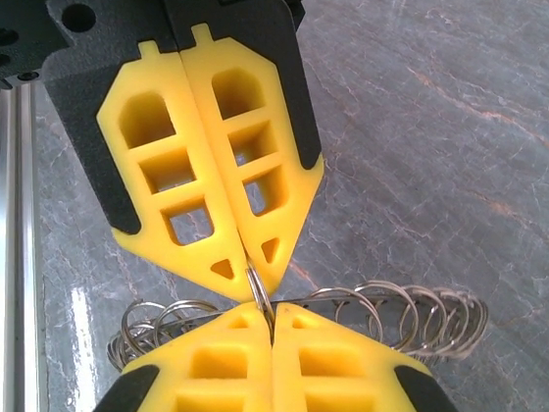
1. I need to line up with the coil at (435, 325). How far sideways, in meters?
Around 0.110m to the right.
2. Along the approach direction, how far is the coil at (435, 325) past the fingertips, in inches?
Looks like 4.9in.
